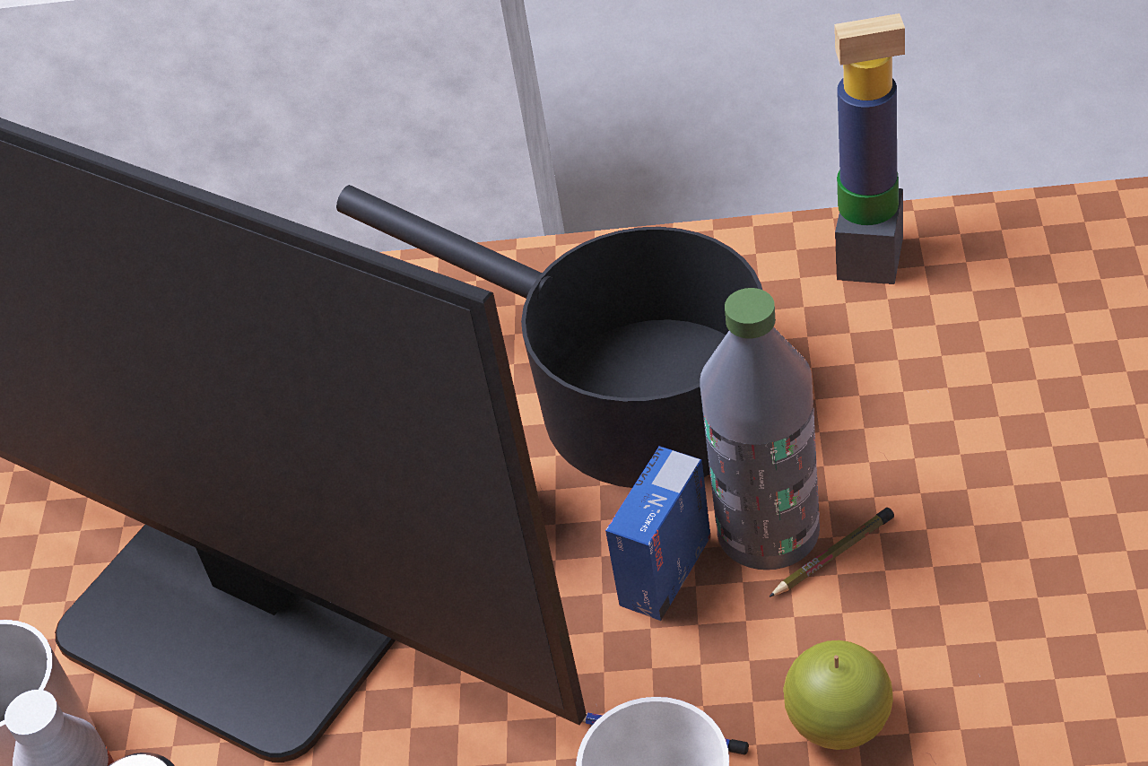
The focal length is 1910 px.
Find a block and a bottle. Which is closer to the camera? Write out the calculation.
Block: at (870, 39), depth ~ 131.1 cm
Bottle: at (760, 439), depth ~ 118.4 cm
Compare the depths: 118.4 < 131.1
Closer to the camera: bottle
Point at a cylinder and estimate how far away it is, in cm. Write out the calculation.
Pixel: (867, 142)
Edge pixels: (839, 136), (896, 136)
Size in the image = 896 - 839 = 57 px
Actual size ~ 4.1 cm
Depth = focal length * actual size / size in the image = 1910 * 4.1 / 57 = 137.4 cm
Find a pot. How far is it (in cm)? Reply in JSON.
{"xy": [604, 332], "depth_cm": 144.6}
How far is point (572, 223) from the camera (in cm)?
291.5
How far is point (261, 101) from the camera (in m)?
2.34
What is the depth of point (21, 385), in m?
1.23
